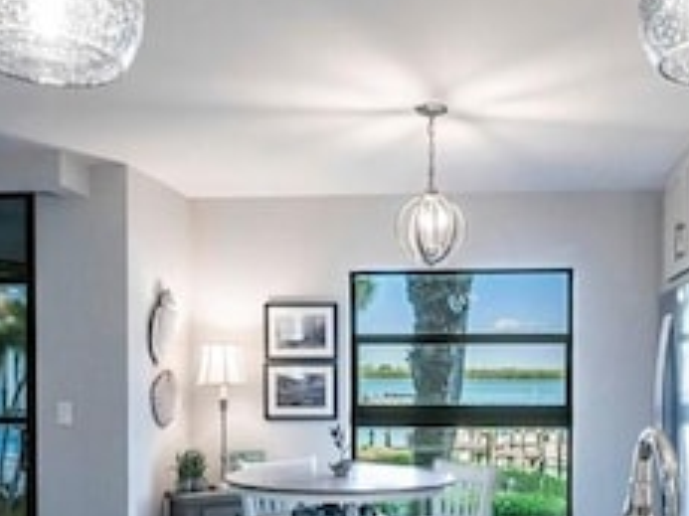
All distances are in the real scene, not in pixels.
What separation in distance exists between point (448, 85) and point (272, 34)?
0.71m

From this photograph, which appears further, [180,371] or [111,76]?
[180,371]

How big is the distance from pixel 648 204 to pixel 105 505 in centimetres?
339

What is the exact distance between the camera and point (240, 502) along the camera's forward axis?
15.2 feet

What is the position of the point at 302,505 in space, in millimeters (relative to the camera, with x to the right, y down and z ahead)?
(-186, 1149, 3894)

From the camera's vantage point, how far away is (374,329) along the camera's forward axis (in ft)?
17.2

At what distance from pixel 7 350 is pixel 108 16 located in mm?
3740

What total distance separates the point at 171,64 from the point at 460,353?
104 inches

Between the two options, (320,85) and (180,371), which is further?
(180,371)

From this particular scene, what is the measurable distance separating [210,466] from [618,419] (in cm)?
244

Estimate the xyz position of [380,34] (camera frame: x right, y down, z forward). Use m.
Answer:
(0.13, -0.66, 2.80)

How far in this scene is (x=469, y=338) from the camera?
16.8ft

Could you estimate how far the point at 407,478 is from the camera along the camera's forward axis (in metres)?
3.70

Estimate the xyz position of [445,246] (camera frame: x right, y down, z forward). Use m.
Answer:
(0.43, -0.03, 3.56)

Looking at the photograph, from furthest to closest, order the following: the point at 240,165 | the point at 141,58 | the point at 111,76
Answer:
the point at 240,165 → the point at 141,58 → the point at 111,76

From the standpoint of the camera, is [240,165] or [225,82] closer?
[225,82]

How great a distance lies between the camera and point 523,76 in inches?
122

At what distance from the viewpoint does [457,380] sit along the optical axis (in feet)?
16.7

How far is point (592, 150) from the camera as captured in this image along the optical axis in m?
4.08

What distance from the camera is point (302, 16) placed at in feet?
8.85

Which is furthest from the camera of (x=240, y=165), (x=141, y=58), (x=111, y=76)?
(x=240, y=165)

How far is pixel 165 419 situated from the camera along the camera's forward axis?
15.9ft

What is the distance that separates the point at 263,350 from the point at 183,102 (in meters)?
2.03
